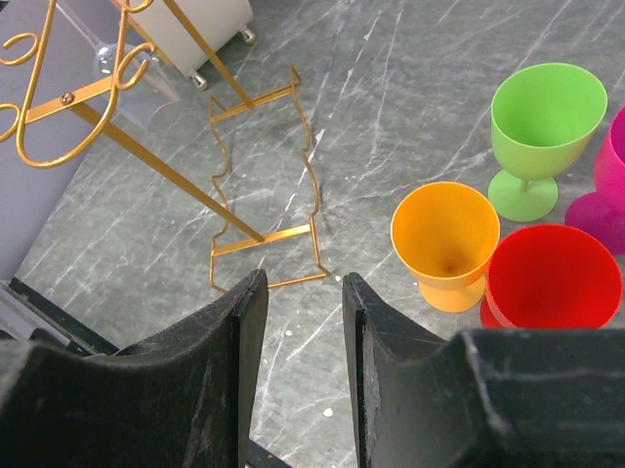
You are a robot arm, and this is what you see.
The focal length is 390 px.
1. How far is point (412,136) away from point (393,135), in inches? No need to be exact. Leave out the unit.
1
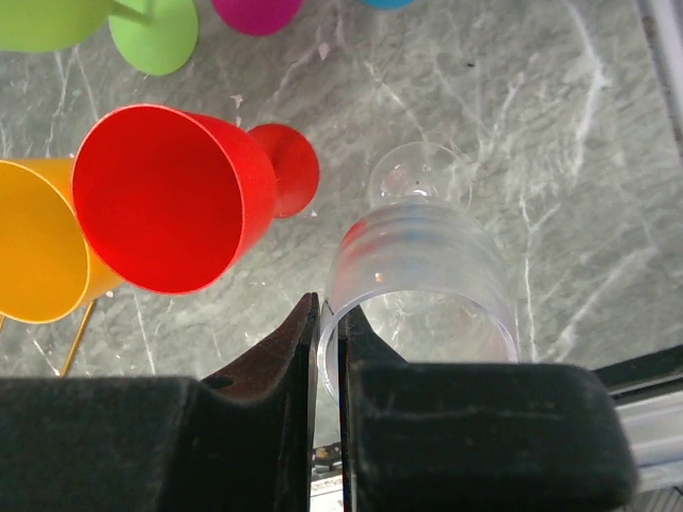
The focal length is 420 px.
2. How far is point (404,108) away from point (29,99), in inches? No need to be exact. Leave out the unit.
13
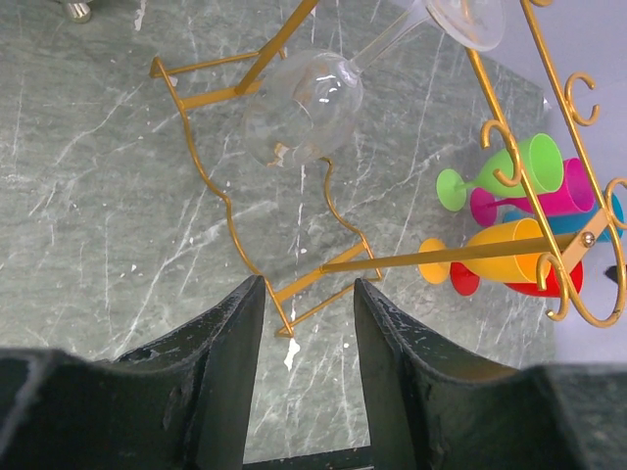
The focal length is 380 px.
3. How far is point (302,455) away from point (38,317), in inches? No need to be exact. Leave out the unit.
13
